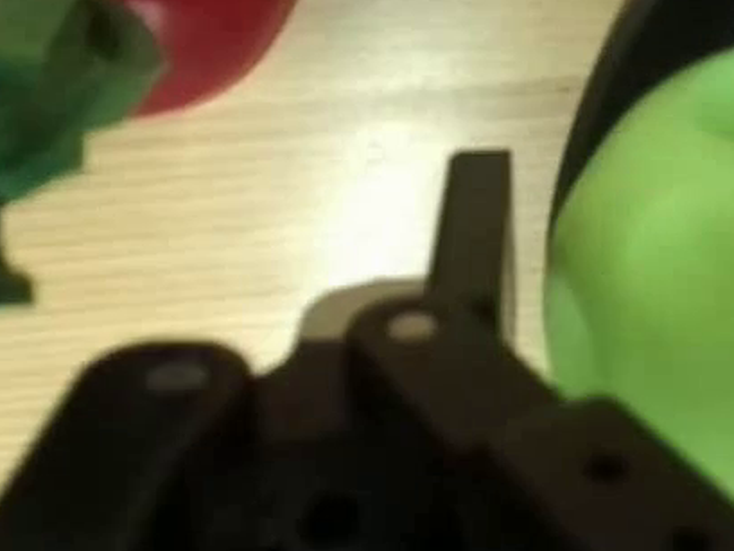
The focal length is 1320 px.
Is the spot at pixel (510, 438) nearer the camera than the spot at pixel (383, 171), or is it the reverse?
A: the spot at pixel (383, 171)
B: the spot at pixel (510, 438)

B

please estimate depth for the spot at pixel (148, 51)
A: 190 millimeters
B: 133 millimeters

B

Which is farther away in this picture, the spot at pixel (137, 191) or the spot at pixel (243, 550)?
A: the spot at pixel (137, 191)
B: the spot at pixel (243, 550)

A

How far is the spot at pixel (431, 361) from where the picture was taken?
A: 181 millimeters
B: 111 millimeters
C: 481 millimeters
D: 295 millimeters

B

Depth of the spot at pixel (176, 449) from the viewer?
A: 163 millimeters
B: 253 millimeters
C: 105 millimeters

C

